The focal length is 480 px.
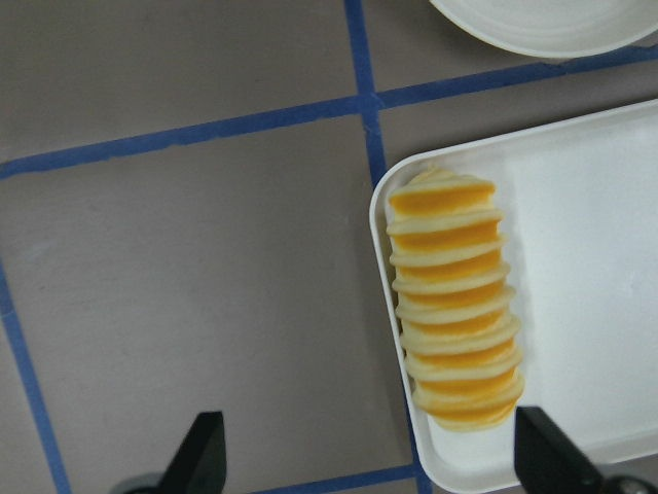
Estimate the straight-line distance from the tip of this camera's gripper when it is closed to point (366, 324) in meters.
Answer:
0.141

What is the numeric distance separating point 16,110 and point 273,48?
15.1 centimetres

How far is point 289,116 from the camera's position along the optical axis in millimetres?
276

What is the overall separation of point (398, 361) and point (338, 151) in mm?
137

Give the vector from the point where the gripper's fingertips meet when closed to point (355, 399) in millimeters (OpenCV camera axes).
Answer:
(4, 41, 150)

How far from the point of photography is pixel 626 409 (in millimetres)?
313

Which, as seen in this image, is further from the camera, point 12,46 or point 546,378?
point 546,378

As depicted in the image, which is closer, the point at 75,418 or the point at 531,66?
the point at 531,66

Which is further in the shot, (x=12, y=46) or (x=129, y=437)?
(x=129, y=437)

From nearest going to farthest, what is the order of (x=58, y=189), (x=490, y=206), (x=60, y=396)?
(x=490, y=206) < (x=58, y=189) < (x=60, y=396)

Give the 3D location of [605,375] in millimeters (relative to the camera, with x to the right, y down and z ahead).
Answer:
(177, 83, 308)

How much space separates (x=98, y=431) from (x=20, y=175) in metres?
0.168

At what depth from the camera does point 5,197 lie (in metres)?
0.281

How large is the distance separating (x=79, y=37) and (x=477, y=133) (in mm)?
232

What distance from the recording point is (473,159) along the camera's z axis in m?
0.281

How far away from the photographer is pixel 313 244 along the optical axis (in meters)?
0.290

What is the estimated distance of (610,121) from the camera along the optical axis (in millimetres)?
277

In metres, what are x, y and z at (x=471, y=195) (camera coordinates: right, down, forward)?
(0.073, -0.027, 0.249)

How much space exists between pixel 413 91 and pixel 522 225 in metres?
0.104

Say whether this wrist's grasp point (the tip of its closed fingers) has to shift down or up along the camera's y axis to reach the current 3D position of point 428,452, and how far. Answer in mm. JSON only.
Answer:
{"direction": "down", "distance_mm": 75}

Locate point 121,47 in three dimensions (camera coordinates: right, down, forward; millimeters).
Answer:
(-117, -112, 267)

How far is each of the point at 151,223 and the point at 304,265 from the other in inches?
3.73

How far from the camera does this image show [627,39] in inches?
9.61

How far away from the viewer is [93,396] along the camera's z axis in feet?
1.002

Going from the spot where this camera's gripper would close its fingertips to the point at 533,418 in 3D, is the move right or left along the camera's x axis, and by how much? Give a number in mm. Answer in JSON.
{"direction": "right", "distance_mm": 45}

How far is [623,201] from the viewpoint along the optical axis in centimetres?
28.8

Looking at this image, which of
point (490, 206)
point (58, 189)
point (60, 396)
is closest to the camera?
point (490, 206)
